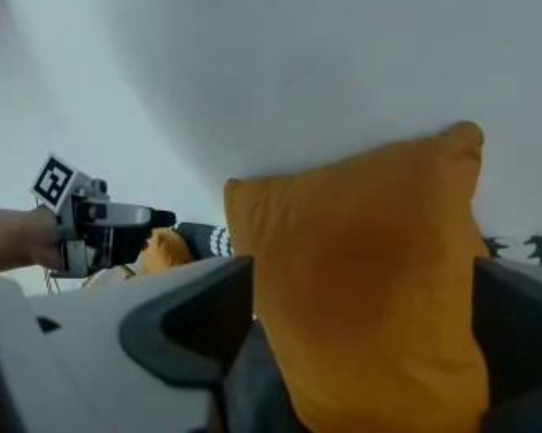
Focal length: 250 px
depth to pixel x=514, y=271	5.4 cm
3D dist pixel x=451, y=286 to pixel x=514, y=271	12.5 cm
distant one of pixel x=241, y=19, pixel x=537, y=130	Pixel x=241, y=19
